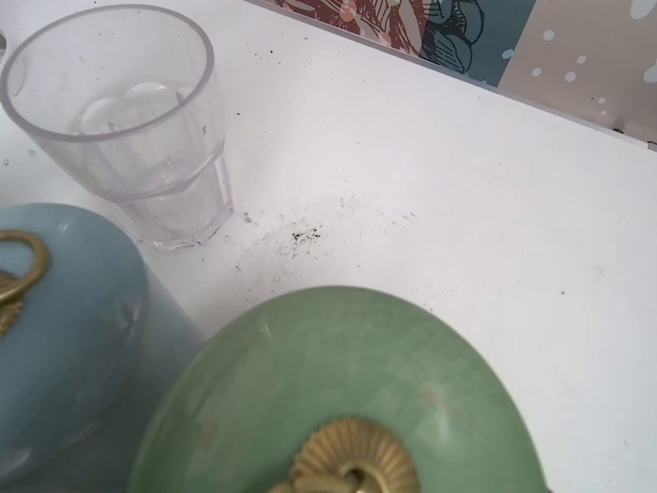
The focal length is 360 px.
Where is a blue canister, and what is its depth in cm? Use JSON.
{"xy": [10, 355], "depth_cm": 9.0}
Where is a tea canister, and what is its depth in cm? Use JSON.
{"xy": [338, 466], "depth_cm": 6.3}
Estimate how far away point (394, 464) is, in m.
0.064
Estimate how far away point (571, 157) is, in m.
0.260
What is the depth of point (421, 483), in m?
0.065
